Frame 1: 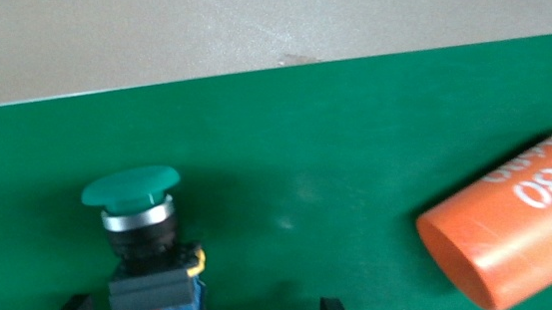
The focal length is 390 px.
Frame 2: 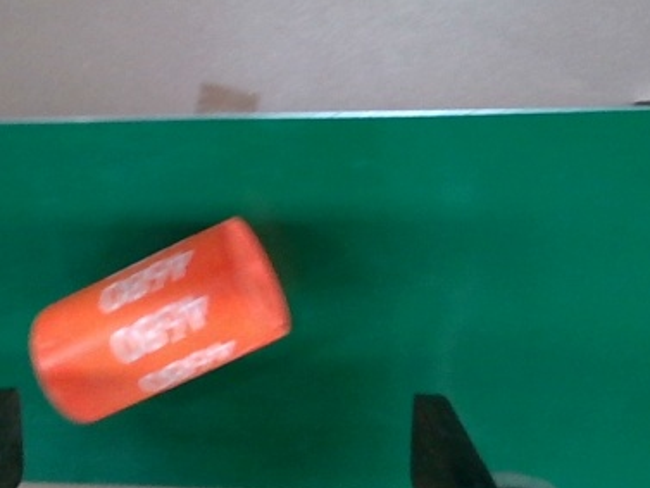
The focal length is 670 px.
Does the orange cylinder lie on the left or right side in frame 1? right
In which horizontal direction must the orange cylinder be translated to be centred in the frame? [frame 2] right
